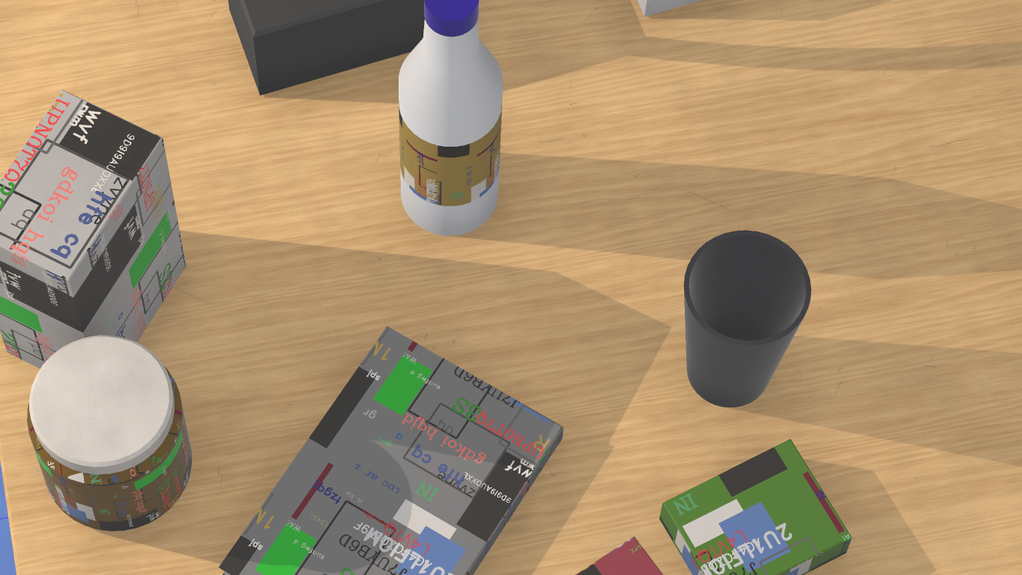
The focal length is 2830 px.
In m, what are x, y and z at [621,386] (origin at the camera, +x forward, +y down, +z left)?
(1.694, 0.059, -0.066)

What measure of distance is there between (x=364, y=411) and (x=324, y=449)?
1.31 inches

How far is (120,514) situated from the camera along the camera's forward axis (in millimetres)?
1617

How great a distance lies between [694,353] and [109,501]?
0.34 meters

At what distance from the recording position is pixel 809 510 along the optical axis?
64.29 inches

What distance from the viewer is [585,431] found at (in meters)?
1.68

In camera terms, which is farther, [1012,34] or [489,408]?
[1012,34]

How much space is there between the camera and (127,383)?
157.8 centimetres

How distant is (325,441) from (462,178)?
174 millimetres

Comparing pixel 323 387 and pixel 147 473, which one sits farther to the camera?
pixel 323 387

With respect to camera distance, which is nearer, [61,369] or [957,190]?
[61,369]

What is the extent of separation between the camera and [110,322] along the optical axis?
1632mm

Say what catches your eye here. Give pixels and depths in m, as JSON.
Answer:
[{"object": "bottle", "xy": [450, 122], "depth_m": 1.607}, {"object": "jar", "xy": [109, 433], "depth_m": 1.565}]

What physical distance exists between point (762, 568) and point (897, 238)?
24.6cm

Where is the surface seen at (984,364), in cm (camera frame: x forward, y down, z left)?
(170.6, 4.6, -28.5)

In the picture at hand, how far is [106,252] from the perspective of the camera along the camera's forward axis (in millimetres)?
1571

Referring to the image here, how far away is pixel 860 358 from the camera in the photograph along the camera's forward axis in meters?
1.71

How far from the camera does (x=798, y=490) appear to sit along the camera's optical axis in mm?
1638
